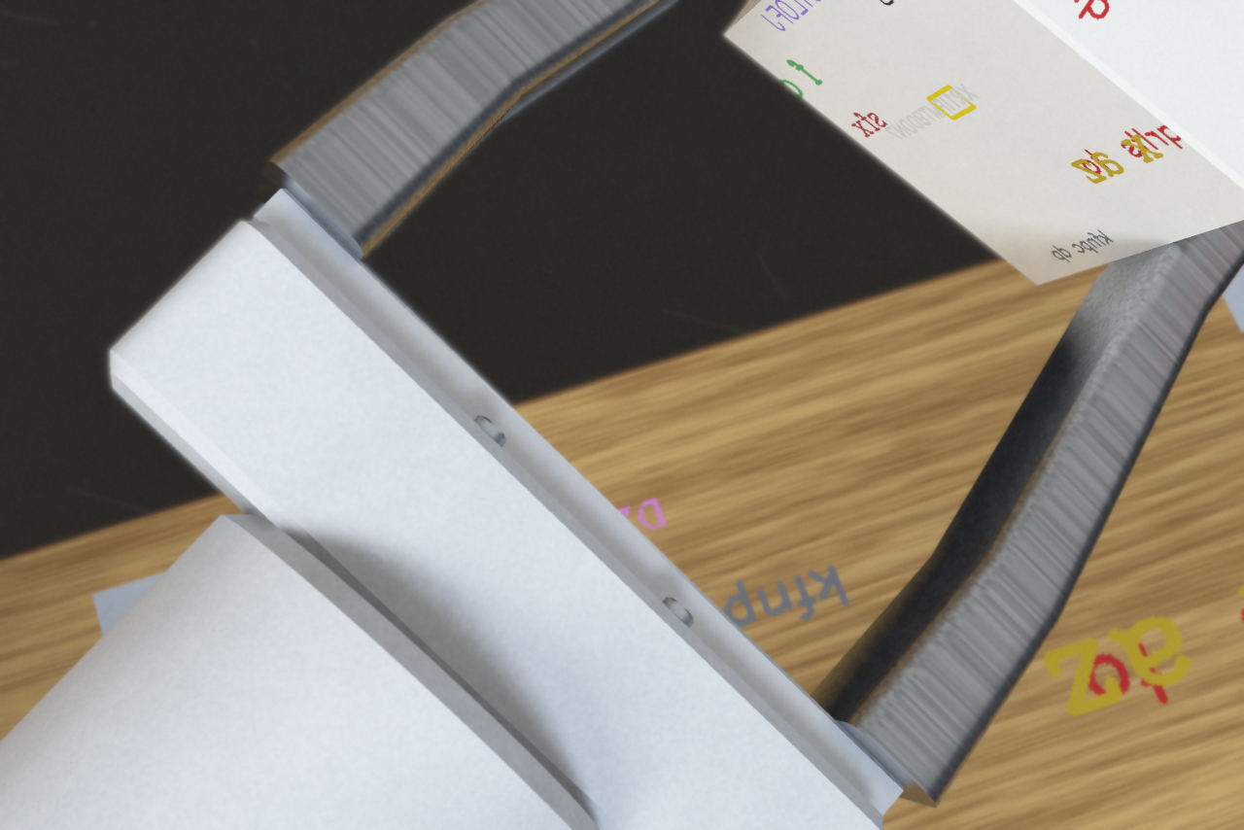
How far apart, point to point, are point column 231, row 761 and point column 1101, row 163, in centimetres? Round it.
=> approx. 14 cm
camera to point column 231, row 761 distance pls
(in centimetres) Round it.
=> approx. 23 cm
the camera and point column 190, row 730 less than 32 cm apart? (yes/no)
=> yes
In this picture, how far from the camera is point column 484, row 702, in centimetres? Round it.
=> approx. 25 cm
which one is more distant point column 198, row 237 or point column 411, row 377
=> point column 198, row 237
